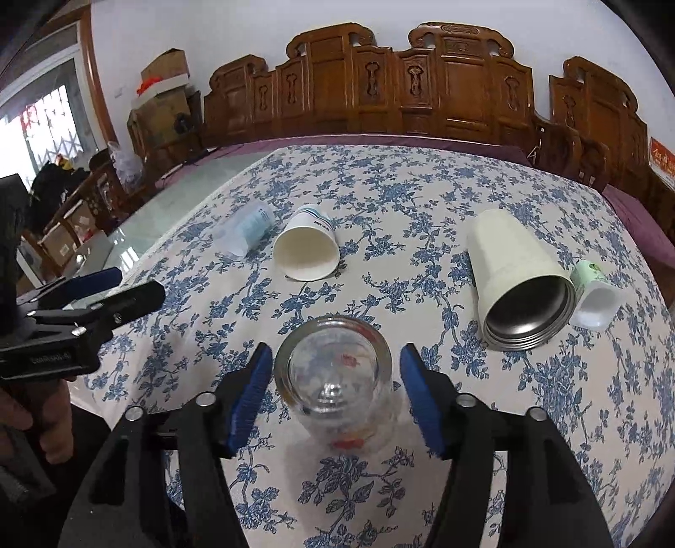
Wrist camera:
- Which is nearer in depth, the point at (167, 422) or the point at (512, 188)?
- the point at (167, 422)
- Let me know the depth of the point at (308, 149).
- approx. 0.690 m
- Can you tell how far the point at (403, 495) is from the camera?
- approx. 0.134 m
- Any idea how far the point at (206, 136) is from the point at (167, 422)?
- approx. 2.205 m
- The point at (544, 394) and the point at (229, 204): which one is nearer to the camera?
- the point at (544, 394)
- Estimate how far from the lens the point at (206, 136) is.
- approx. 1.625 m
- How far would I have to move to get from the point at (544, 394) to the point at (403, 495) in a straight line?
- approx. 0.149 m
